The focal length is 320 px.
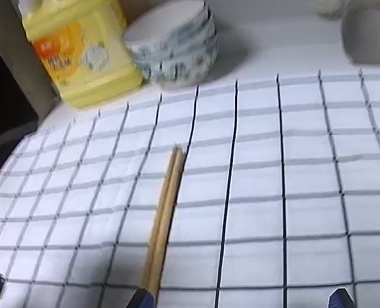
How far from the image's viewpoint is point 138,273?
0.235 m

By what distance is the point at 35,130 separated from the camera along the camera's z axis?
511mm

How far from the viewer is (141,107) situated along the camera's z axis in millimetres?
398

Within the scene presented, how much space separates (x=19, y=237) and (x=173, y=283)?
20.9 cm

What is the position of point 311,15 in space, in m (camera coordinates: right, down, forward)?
(0.166, -0.213, 0.415)

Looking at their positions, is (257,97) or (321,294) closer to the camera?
(321,294)

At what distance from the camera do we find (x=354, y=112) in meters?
0.294

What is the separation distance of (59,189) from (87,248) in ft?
0.362

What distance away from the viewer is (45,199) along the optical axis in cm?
35.0

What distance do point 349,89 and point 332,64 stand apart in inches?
3.42

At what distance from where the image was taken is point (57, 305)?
0.772 ft

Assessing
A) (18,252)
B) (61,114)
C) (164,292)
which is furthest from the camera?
(61,114)

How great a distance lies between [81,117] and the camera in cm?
43.8

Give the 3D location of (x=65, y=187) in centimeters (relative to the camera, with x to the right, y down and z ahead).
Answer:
(-14.6, 3.3, 35.1)

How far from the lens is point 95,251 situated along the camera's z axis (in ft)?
0.874

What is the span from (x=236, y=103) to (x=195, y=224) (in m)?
0.155

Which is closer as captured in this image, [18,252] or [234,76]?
[18,252]

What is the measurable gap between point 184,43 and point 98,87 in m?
0.159

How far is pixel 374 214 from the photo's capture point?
0.679 feet

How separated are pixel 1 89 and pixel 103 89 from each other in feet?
0.658

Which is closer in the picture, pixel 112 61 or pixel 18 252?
pixel 18 252

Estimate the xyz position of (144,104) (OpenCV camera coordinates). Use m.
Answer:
(-0.059, -0.064, 0.401)

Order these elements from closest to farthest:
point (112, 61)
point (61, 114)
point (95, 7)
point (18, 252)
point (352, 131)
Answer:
point (352, 131)
point (18, 252)
point (95, 7)
point (112, 61)
point (61, 114)
